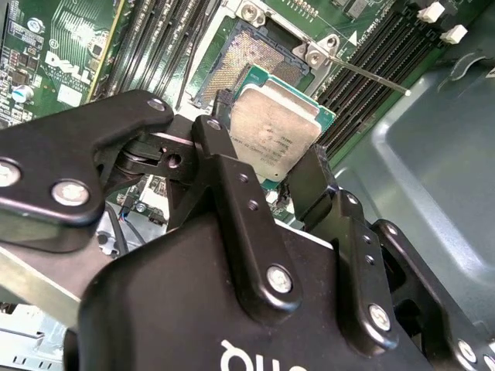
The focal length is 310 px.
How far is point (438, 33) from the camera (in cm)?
17.0
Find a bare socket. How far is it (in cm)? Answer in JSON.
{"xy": [255, 58], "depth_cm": 18.4}
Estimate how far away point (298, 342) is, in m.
0.064
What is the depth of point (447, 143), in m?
0.168
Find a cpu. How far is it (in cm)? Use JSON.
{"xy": [274, 131], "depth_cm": 14.8}
